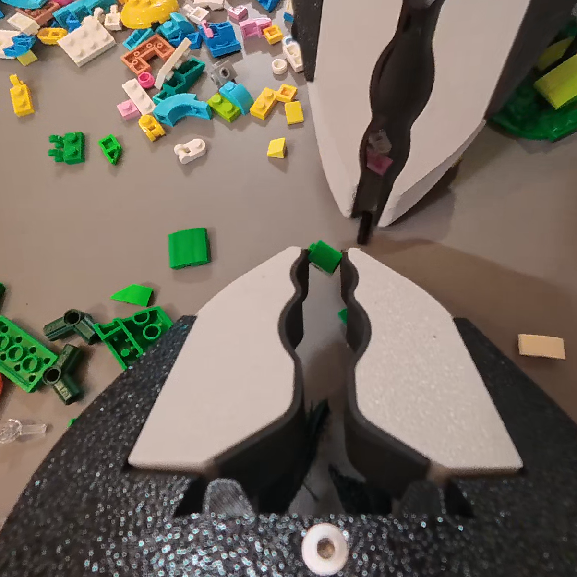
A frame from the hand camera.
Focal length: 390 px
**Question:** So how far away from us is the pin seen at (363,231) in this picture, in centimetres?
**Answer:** 16.6

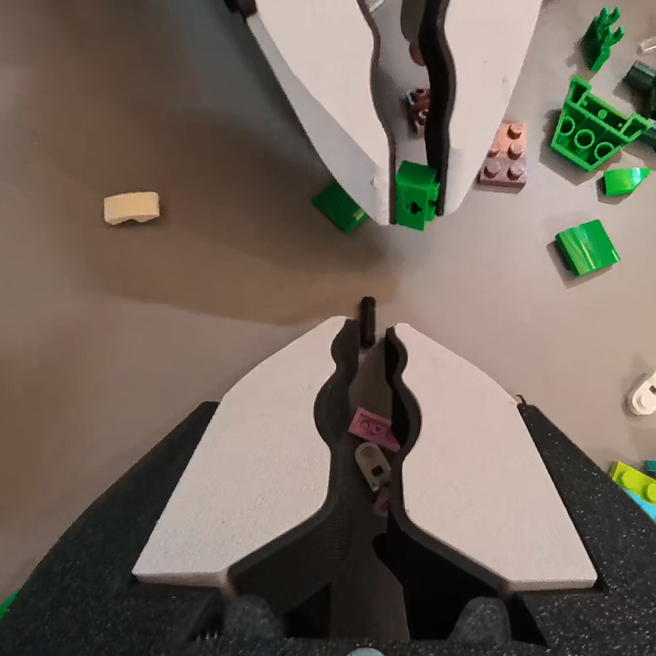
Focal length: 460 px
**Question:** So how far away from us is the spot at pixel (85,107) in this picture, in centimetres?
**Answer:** 17.3

